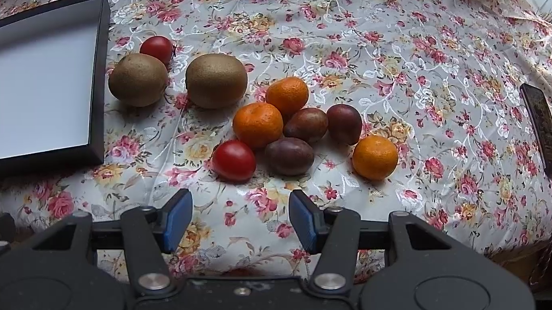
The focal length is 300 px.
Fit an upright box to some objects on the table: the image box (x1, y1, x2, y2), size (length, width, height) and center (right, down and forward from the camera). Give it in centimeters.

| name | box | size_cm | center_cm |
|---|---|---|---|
| brown kiwi | [108, 53, 168, 107] | [5.3, 4.1, 4.2] | [-12.6, -6.2, 25.2] |
| brown kiwi | [186, 53, 248, 109] | [5.4, 4.2, 3.9] | [-5.3, -6.2, 26.5] |

